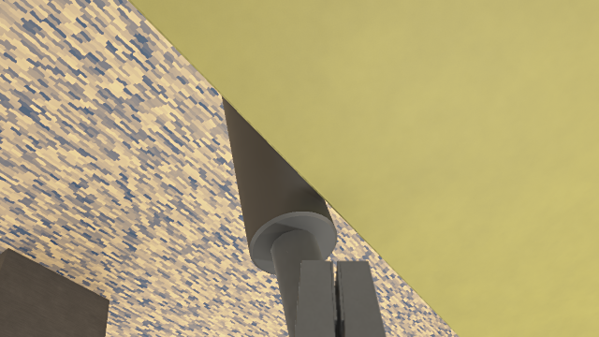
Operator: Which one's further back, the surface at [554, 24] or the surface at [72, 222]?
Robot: the surface at [72, 222]
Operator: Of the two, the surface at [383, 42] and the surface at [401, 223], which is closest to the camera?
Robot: the surface at [383, 42]
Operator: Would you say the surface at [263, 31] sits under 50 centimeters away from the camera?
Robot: yes
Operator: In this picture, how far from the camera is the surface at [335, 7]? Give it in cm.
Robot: 35.6 centimeters
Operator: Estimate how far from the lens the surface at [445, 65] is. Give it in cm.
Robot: 40.7 centimeters
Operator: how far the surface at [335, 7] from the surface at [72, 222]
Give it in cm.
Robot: 140.1 centimeters
